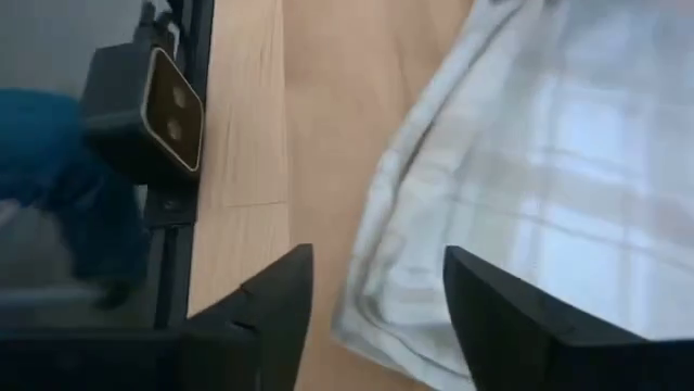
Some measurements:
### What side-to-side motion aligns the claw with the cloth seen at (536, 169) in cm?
Around 8.0 centimetres to the right.

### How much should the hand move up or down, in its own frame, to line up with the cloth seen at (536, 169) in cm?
Offset is 0.9 centimetres up.

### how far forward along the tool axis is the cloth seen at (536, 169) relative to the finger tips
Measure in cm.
About 6.7 centimetres.

